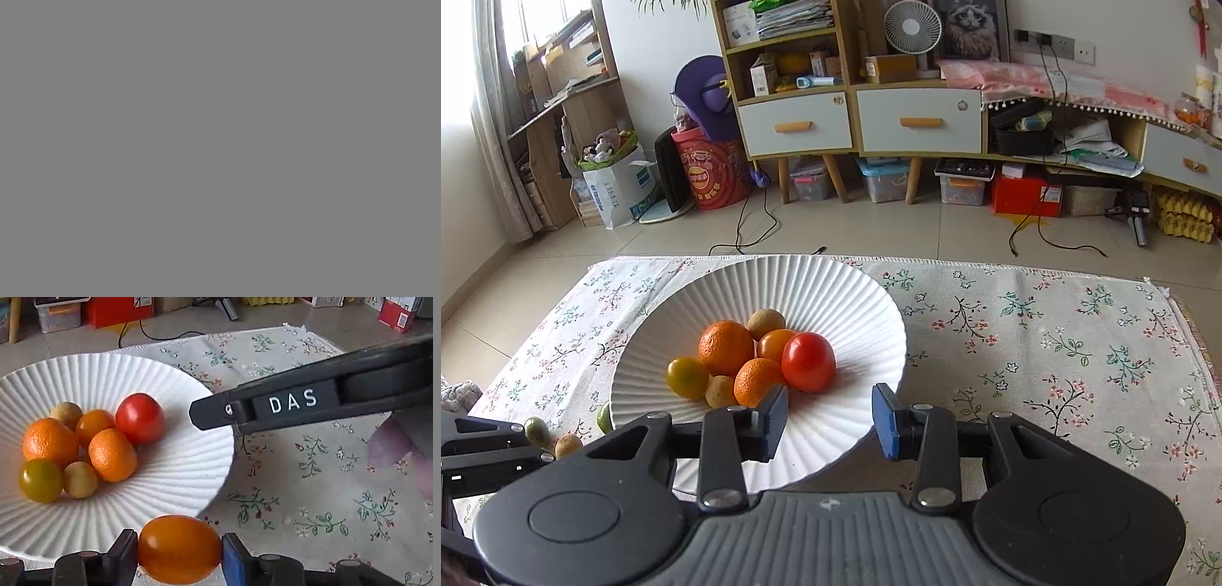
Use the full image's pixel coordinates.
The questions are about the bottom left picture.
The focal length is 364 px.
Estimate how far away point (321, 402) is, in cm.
11.4
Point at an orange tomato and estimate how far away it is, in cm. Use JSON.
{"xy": [179, 549], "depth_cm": 13.4}
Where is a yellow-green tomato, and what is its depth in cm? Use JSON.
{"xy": [40, 480], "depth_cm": 21.3}
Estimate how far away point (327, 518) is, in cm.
25.6
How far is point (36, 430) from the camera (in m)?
0.23
